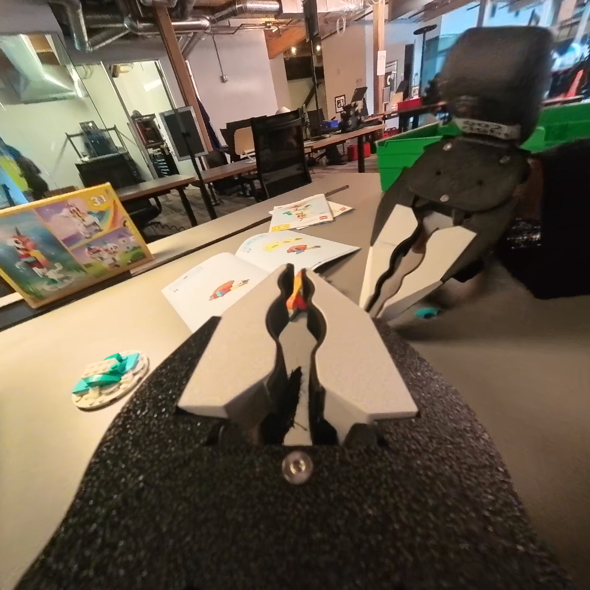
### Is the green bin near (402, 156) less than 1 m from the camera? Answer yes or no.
yes

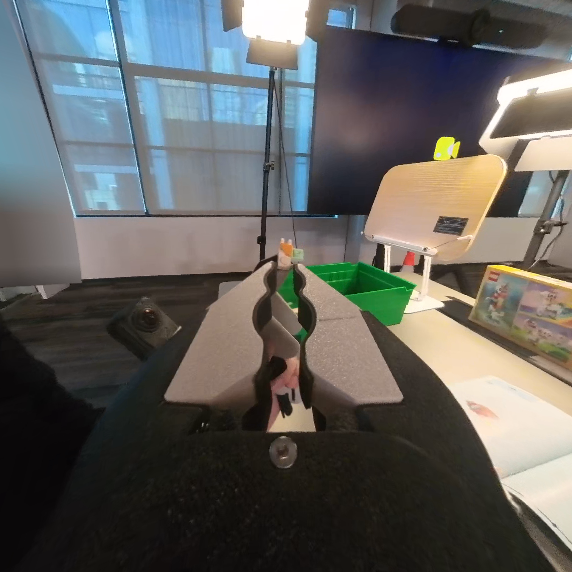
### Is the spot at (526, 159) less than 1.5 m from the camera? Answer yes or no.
yes

